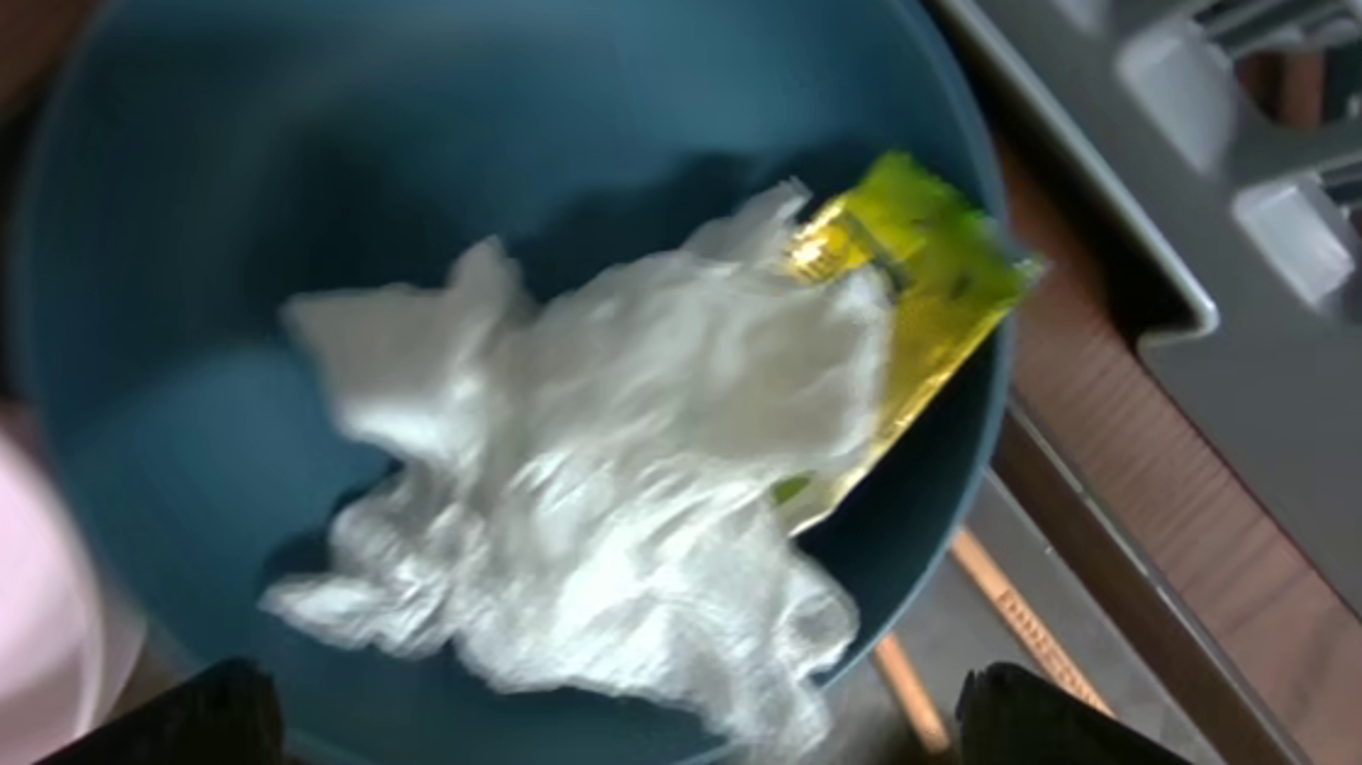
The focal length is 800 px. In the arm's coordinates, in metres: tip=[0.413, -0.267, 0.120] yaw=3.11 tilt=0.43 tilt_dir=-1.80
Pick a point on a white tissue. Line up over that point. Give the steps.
White tissue: pixel (568, 544)
Where the gripper would land: (586, 577)
Gap right in the image ≈ -0.004 m
Gap up in the image ≈ 0.006 m
Image right, in the arm's axes = (cos(yaw), sin(yaw)) = (cos(3.11), sin(3.11)) = (-1.000, 0.032)
Image up, in the arm's axes = (-sin(yaw), cos(yaw)) = (-0.032, -1.000)
Move = gap right * image right + gap up * image up = -0.004 * (-1.000, 0.032) + 0.006 * (-0.032, -1.000) = (0.004, -0.006) m
Target = tip + move = (0.413, -0.267) + (0.004, -0.006) = (0.417, -0.273) m
Distance to move = sqrt(0.004^2 + (-0.006)^2) = 0.007 m
Lined up to begin with (within 0.02 m)? 0.007 < 0.02, so yes
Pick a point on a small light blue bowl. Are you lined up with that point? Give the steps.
Small light blue bowl: pixel (303, 132)
Where the gripper would land: (586, 577)
Gap right in the image ≈ -0.069 m
Gap up in the image ≈ 0.101 m
Image right, in the arm's axes = (cos(yaw), sin(yaw)) = (cos(3.11), sin(3.11)) = (-1.000, 0.032)
Image up, in the arm's axes = (-sin(yaw), cos(yaw)) = (-0.032, -1.000)
Move = gap right * image right + gap up * image up = -0.069 * (-1.000, 0.032) + 0.101 * (-0.032, -1.000) = (0.066, -0.103) m
Target = tip + move = (0.413, -0.267) + (0.066, -0.103) = (0.479, -0.370) m
Distance to move = sqrt(0.066^2 + (-0.103)^2) = 0.122 m
Lined up (within 0.02 m)? 0.122 >= 0.02, so no
